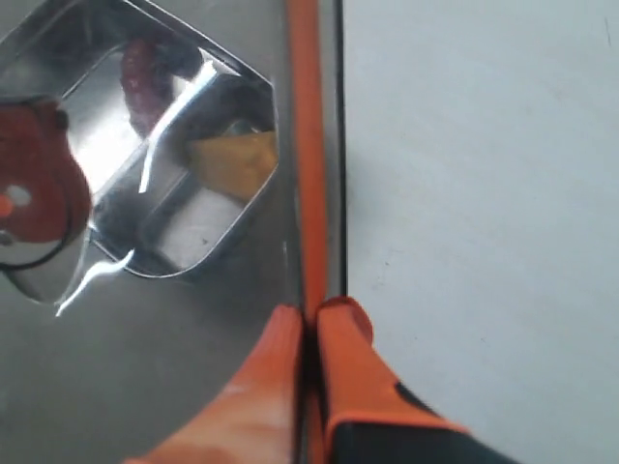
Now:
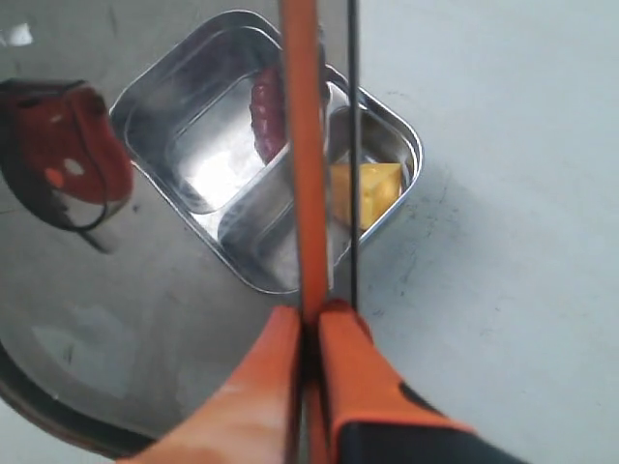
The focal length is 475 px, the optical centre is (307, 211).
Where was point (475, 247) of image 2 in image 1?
[362, 203]
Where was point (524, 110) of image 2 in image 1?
[399, 65]
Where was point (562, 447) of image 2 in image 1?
[451, 378]
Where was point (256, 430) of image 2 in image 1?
on the gripper
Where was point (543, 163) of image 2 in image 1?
[418, 115]
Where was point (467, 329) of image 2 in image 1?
[359, 281]
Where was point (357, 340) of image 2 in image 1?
on the gripper
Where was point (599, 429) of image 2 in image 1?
[482, 357]
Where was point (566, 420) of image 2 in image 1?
[452, 353]
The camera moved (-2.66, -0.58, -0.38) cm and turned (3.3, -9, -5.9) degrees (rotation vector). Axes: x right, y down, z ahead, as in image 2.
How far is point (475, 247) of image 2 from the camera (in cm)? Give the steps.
In image 1: (362, 203)
Lens distortion: small
Without the rotation = (362, 203) rotated by (-3.3, 9, 5.9) degrees = (439, 240)
Parallax in x = 439 - 475 = -36 px
Pixels from centre = 439 - 307 = 132 px
Depth = (focal length * move right - pixels from centre * move ahead) / parallax = (475 * (-2.66) - 132 * (-0.38)) / (-36) = (-1263.5 - (-50.16)) / (-36) = -1213.34 / (-36) = 33.7 cm
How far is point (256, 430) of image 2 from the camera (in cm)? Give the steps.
In image 1: it moves with the camera, so can't triangulate
Depth ~ 6.7 cm
